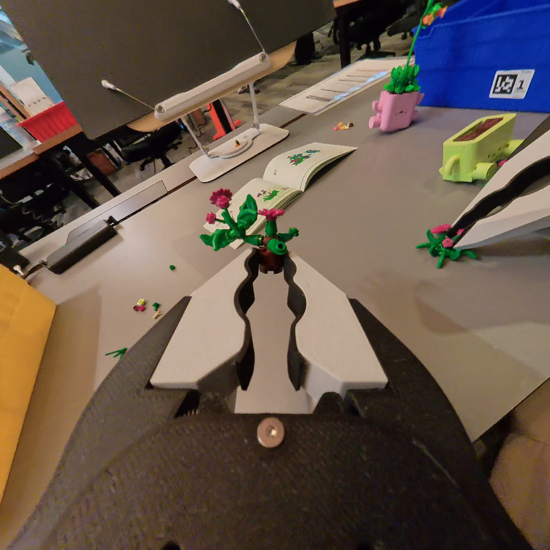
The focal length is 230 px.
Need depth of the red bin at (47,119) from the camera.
121.0 cm.
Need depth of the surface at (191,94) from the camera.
37.7 cm.
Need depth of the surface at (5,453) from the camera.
21.8 cm.
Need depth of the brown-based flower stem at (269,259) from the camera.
13.2 cm.
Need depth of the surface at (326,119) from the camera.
50.0 cm.
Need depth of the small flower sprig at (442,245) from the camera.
20.9 cm.
